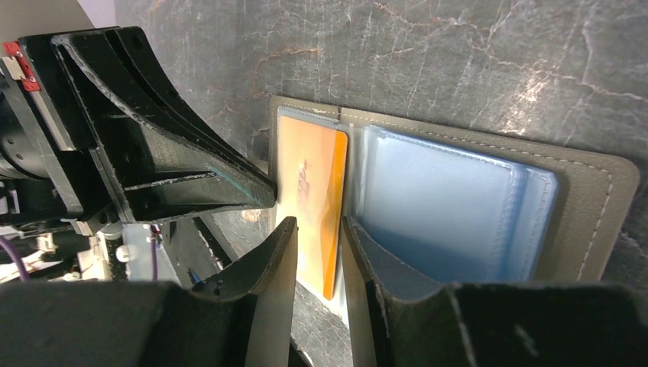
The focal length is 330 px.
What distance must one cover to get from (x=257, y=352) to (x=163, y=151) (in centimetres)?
14.4

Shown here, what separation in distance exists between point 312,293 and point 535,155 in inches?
4.96

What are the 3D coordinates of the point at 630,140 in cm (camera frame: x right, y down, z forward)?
(7.2, -1.0, 7.6)

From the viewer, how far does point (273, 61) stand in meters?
0.19

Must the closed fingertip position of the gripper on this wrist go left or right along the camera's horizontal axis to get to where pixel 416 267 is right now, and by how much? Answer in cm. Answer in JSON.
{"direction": "right", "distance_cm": 3.6}

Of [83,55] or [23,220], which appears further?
[23,220]

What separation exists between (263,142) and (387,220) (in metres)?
0.11

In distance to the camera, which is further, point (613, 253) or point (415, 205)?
point (415, 205)

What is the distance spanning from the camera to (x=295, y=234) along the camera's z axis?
0.13 metres

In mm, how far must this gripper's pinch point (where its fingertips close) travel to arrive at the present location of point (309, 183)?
25

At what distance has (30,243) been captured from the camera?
3.548ft

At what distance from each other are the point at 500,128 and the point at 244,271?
84mm

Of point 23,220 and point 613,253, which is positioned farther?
point 23,220

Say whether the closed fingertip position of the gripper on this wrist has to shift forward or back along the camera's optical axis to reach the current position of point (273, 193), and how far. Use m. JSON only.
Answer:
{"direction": "forward", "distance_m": 0.036}

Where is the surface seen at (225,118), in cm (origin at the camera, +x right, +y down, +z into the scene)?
(-7.3, -5.0, 24.9)

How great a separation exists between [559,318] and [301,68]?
158 millimetres

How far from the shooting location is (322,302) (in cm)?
17.4

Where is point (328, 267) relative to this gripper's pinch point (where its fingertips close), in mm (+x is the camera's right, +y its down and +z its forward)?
(4, 23, 11)

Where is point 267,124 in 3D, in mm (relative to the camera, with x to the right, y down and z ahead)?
(-34, -37, 203)

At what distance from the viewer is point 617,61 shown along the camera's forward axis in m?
0.08

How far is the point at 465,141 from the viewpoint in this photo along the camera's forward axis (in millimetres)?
107

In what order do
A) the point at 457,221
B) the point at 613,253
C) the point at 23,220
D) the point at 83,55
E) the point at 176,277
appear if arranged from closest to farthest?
the point at 613,253
the point at 457,221
the point at 83,55
the point at 23,220
the point at 176,277

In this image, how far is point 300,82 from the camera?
17.0 cm

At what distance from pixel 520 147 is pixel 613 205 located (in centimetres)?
2.6

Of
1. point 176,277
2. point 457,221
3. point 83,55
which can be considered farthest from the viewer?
point 176,277

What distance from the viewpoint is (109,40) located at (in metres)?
0.17

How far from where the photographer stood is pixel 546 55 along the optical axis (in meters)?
0.09
